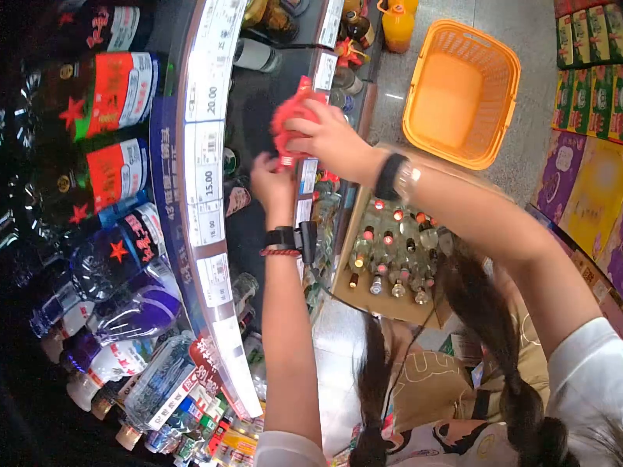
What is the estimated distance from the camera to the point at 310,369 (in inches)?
12.06

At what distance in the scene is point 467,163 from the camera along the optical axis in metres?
0.56

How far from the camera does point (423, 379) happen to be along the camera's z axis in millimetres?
514

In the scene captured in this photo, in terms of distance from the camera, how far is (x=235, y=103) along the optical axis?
46.6cm

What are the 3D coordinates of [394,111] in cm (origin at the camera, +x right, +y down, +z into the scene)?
(30.7, -47.4, 79.4)

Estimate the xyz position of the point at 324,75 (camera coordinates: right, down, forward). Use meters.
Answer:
(0.016, -0.321, 0.408)

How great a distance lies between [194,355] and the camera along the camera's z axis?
288mm

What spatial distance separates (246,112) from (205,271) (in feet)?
1.24

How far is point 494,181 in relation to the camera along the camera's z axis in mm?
754

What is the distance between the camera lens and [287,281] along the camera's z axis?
340mm

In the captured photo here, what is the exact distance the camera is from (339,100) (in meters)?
0.55

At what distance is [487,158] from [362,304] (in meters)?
0.66

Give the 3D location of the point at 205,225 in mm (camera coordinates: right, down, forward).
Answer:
(-112, -9, 235)

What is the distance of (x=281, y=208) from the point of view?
0.37 metres
